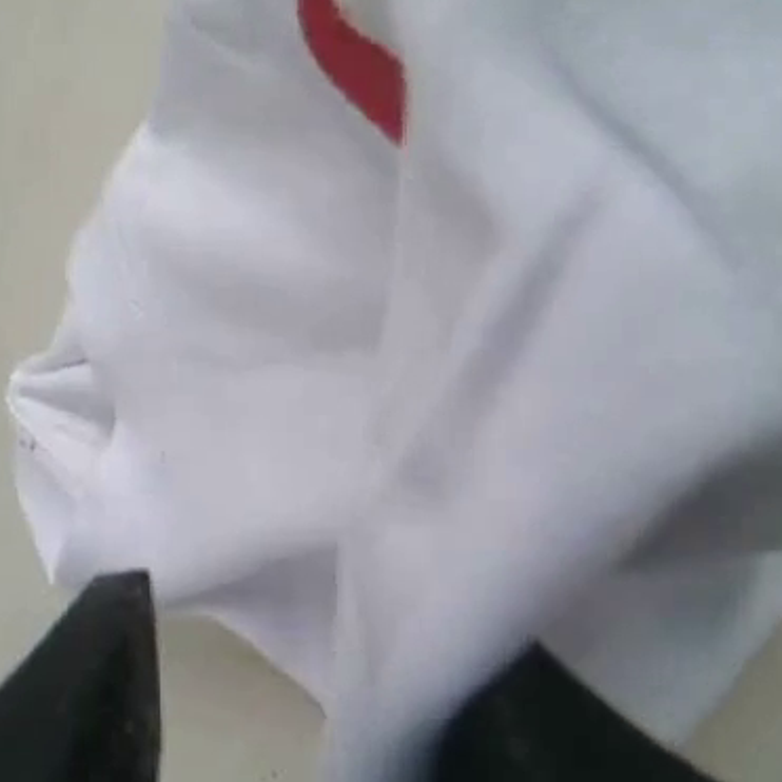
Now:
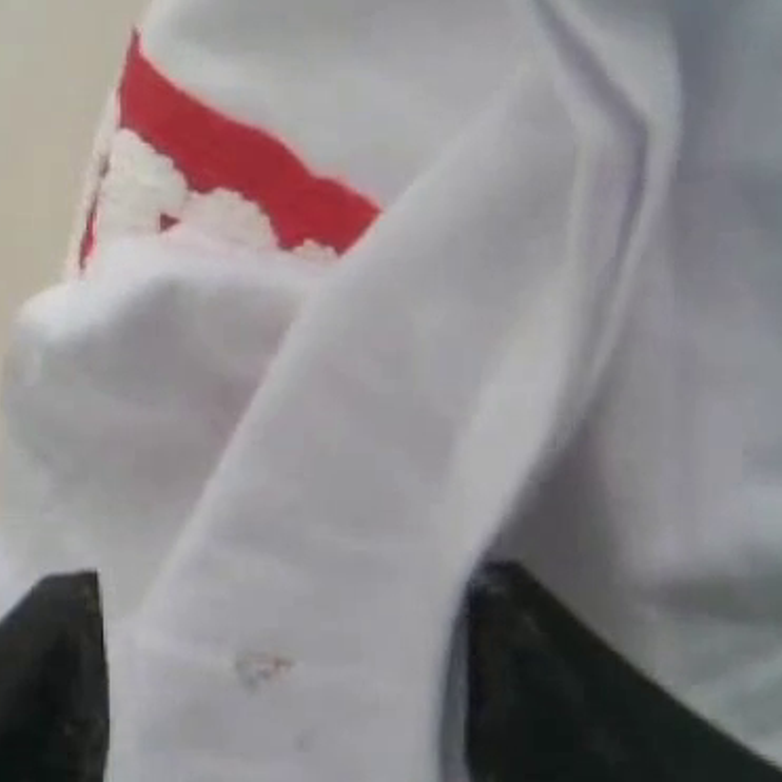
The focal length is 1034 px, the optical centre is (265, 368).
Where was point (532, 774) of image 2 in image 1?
on the gripper
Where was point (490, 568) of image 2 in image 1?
on the gripper
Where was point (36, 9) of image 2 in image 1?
out of view
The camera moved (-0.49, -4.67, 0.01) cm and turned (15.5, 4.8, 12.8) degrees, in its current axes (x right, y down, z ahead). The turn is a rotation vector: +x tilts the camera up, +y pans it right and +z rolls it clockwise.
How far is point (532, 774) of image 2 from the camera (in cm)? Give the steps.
Same point in image 1: it moves with the camera, so can't triangulate
Estimated depth: about 9.3 cm
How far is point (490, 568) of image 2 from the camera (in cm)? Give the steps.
Same point in image 1: it moves with the camera, so can't triangulate
Estimated depth: about 11.4 cm
